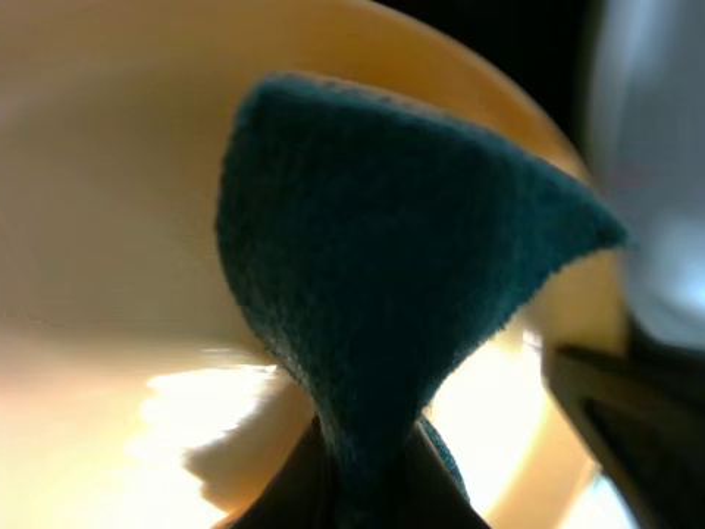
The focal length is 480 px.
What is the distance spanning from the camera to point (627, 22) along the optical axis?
0.11m

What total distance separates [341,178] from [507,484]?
12.0cm

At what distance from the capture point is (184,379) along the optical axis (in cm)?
11.6

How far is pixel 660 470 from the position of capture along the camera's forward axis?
0.10m

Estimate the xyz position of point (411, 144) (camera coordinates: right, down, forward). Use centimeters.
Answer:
(1.1, -2.1, 8.5)

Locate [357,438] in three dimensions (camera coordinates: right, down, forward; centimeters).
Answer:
(0.1, 2.8, 7.6)

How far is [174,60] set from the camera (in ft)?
0.29

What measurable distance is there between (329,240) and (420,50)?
0.05m

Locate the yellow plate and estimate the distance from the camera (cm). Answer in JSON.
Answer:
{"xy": [21, 294], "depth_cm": 10.2}

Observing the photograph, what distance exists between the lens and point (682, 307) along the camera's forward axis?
14.9 cm

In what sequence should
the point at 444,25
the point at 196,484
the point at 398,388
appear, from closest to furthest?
the point at 398,388 < the point at 444,25 < the point at 196,484

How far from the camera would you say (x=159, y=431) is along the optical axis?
0.12 meters

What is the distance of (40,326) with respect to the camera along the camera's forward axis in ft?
0.34

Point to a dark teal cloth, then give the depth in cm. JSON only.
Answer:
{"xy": [373, 279], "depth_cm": 8.5}

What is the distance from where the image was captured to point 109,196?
0.325 ft

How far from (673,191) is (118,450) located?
164mm

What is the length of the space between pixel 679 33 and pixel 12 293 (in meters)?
0.17

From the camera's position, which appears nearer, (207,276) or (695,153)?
(207,276)

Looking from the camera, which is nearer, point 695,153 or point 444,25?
point 444,25
